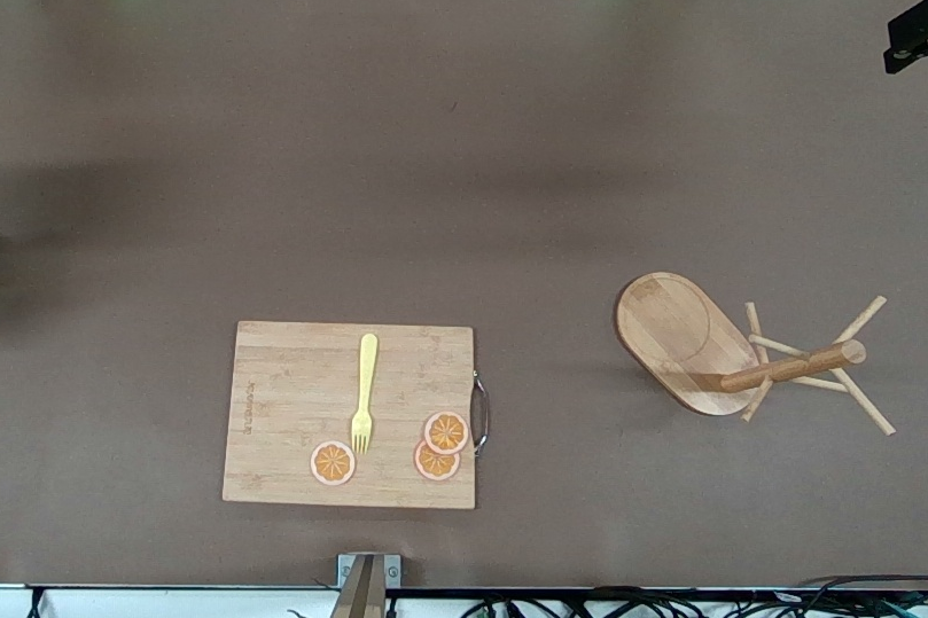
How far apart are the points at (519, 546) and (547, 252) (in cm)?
39.9
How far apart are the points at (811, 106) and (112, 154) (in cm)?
109.8
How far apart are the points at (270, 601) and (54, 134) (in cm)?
75.3
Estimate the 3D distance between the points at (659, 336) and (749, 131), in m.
0.374
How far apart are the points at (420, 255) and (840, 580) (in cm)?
66.9
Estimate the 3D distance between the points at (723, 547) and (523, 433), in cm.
28.1
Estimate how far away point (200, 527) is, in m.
0.990
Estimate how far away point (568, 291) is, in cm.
108.6
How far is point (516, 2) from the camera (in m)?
1.263
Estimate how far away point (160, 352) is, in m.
1.069
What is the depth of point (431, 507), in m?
0.977
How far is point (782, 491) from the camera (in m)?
0.991
